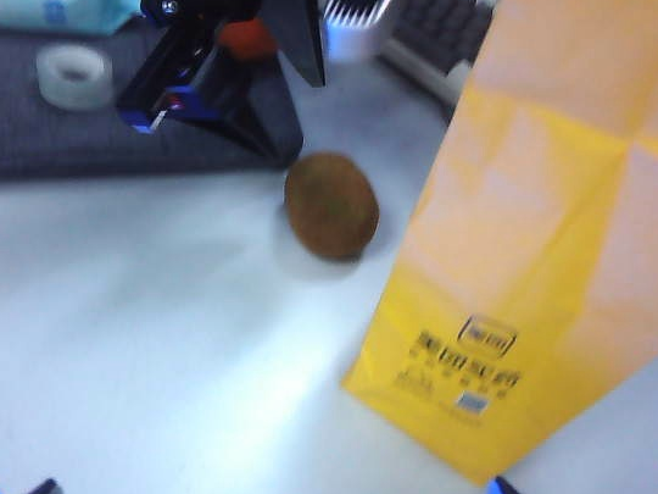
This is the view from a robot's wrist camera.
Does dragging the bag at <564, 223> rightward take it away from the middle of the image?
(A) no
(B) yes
(B)

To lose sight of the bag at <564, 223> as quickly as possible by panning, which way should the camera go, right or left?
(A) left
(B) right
(A)

